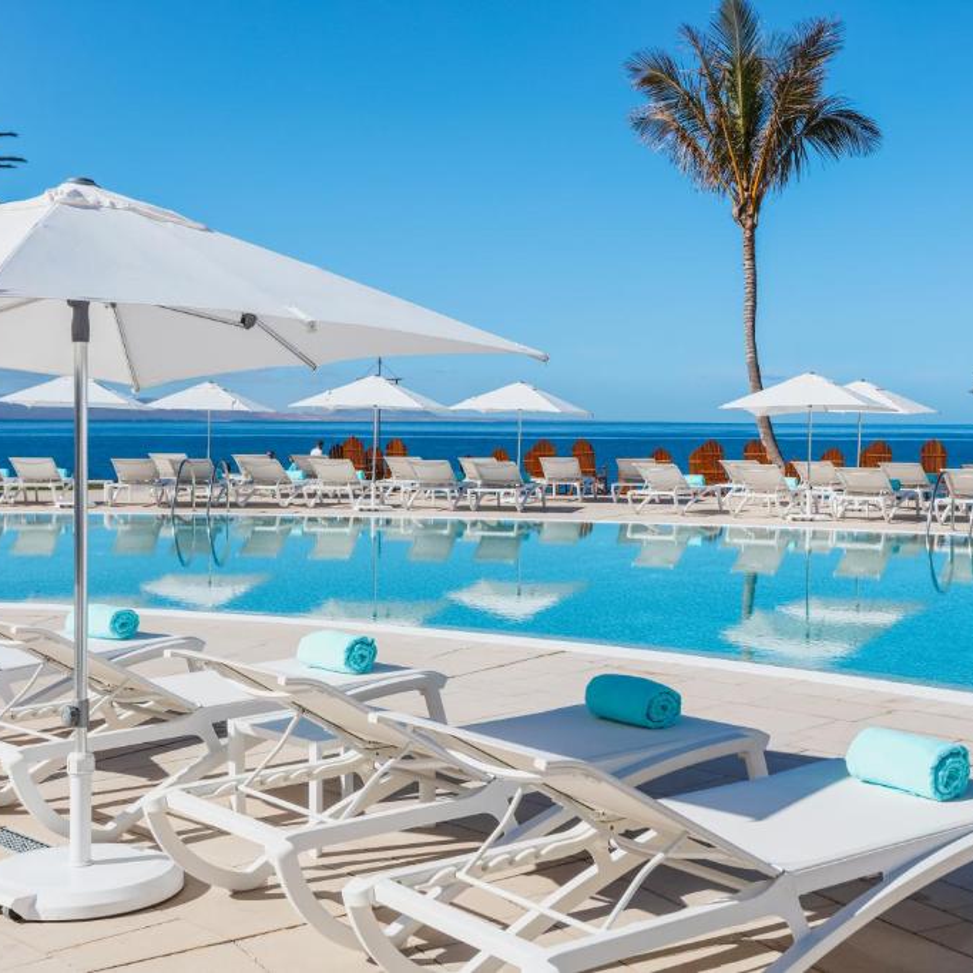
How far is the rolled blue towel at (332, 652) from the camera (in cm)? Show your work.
Opposite edges: (297, 645), (376, 657)
Physical size ≈ 31.2 cm
Size in the image = √((376 − 297)² + (657 − 645)²) = 80 px
Focal length ≈ 1320 px
Distance from the camera = focal length × physical size ÷ size in the image = 1320 × 31.2 ÷ 80 = 514.8 cm
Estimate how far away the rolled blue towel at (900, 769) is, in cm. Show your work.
Opposite edges: (846, 749), (970, 778)
Physical size ≈ 34.3 cm
Size in the image = √((970 − 846)² + (778 − 749)²) = 127 px
Distance from the camera = focal length × physical size ÷ size in the image = 1320 × 34.3 ÷ 127 = 356.5 cm
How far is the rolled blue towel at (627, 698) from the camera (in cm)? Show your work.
Opposite edges: (584, 692), (682, 710)
Physical size ≈ 32.9 cm
Size in the image = √((682 − 584)² + (710 − 692)²) = 100 px
Distance from the camera = focal length × physical size ÷ size in the image = 1320 × 32.9 ÷ 100 = 434.3 cm
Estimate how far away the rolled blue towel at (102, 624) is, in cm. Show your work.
Opposite edges: (66, 618), (140, 625)
Physical size ≈ 33.2 cm
Size in the image = √((140 − 66)² + (625 − 618)²) = 74 px
Distance from the camera = focal length × physical size ÷ size in the image = 1320 × 33.2 ÷ 74 = 592.2 cm
